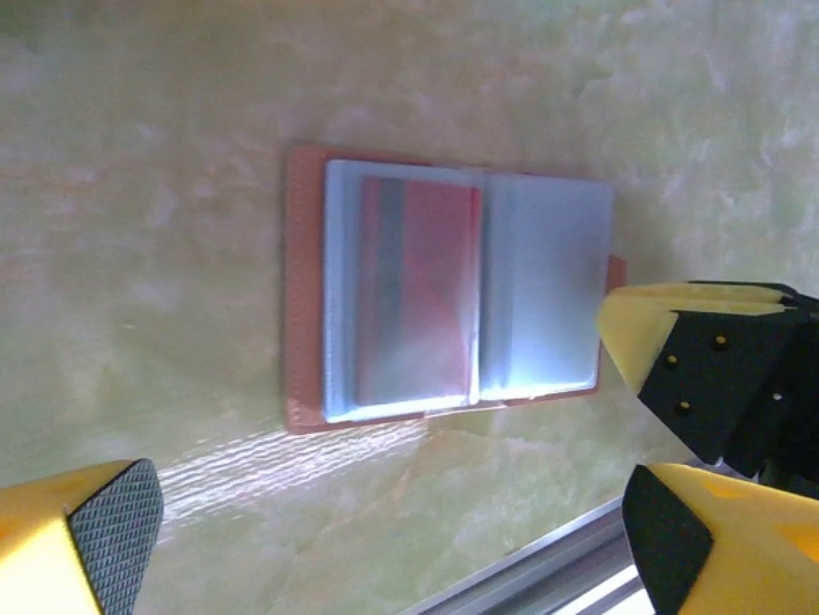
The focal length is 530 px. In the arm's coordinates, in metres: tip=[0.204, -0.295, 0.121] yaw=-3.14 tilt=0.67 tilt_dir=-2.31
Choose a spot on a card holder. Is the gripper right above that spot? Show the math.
Card holder: at (448, 291)
Spot straight below the gripper: (252, 363)
Offset right in the picture ≈ 0.074 m
Offset up in the picture ≈ 0.026 m
Picture right, in the arm's axes = (cos(yaw), sin(yaw)) = (cos(-3.14), sin(-3.14)) = (-1.000, -0.002)
Picture up, in the arm's axes = (-sin(yaw), cos(yaw)) = (0.002, -1.000)
Move = offset right × picture right + offset up × picture up = 0.074 × (-1.000, -0.002) + 0.026 × (0.002, -1.000) = (-0.074, -0.026) m
New position = tip + move = (0.204, -0.295) + (-0.074, -0.026) = (0.130, -0.321) m
Length of the move = √((-0.074)² + (-0.026)²) = 0.078 m
Lined up (within 0.02 m)? 0.078 ≥ 0.02, so no
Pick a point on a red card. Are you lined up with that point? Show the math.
Red card: at (414, 284)
Spot straight below the gripper: (252, 363)
Offset right in the picture ≈ 0.059 m
Offset up in the picture ≈ 0.028 m
Picture right, in the arm's axes = (cos(yaw), sin(yaw)) = (cos(-3.14), sin(-3.14)) = (-1.000, -0.002)
Picture up, in the arm's axes = (-sin(yaw), cos(yaw)) = (0.002, -1.000)
Move = offset right × picture right + offset up × picture up = 0.059 × (-1.000, -0.002) + 0.028 × (0.002, -1.000) = (-0.059, -0.028) m
New position = tip + move = (0.204, -0.295) + (-0.059, -0.028) = (0.145, -0.323) m
Length of the move = √((-0.059)² + (-0.028)²) = 0.065 m
Lined up (within 0.02 m)? 0.065 ≥ 0.02, so no
